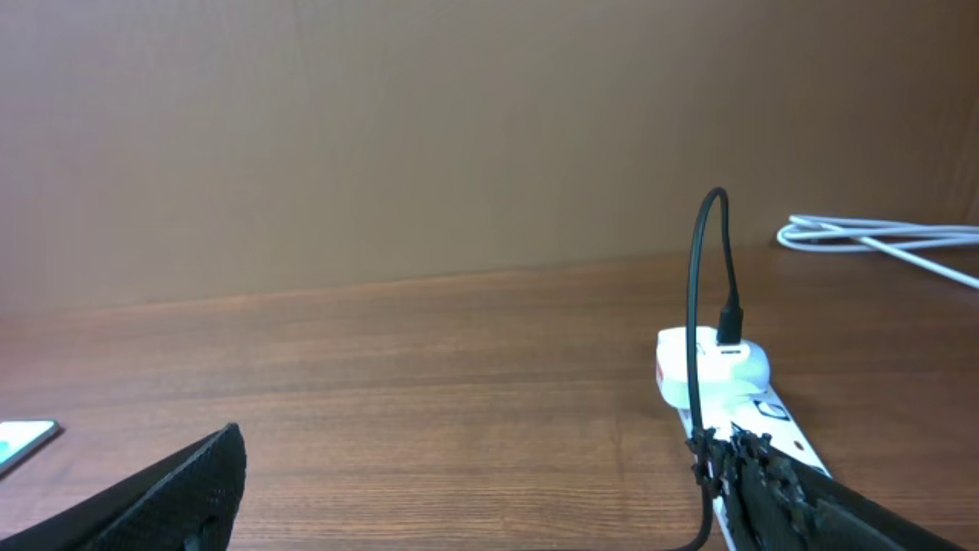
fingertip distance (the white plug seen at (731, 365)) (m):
0.284
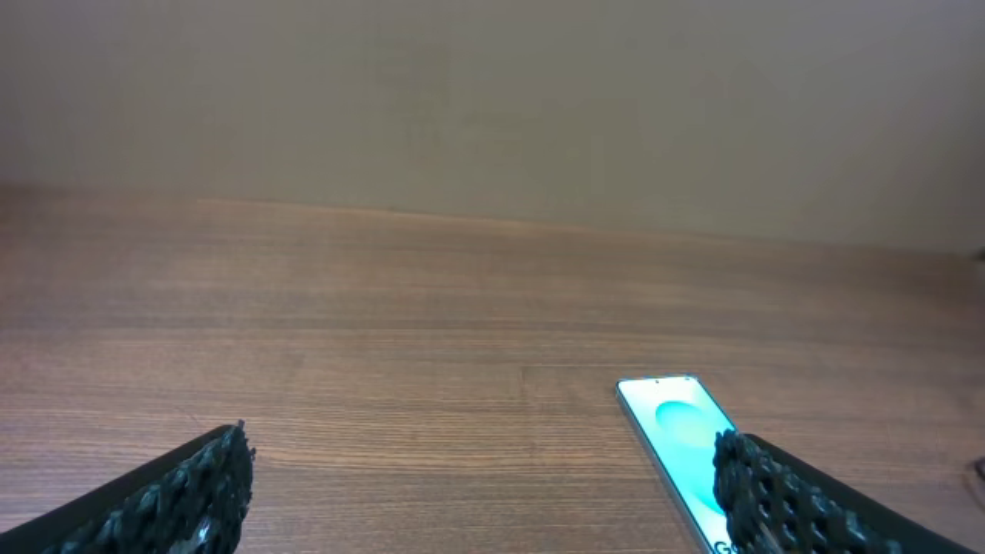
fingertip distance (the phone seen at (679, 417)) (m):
0.288
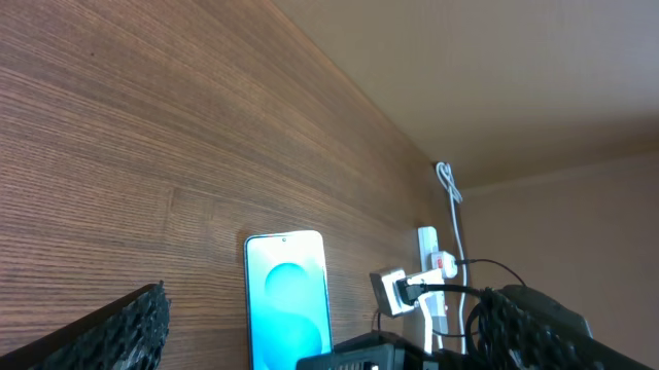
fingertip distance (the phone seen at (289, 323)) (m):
0.232
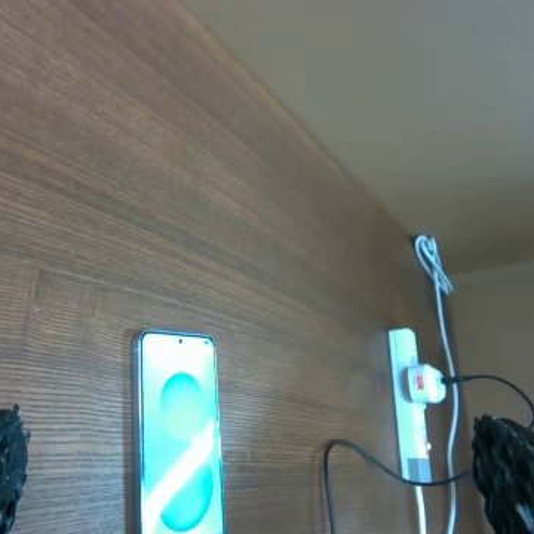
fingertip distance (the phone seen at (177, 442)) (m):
0.222
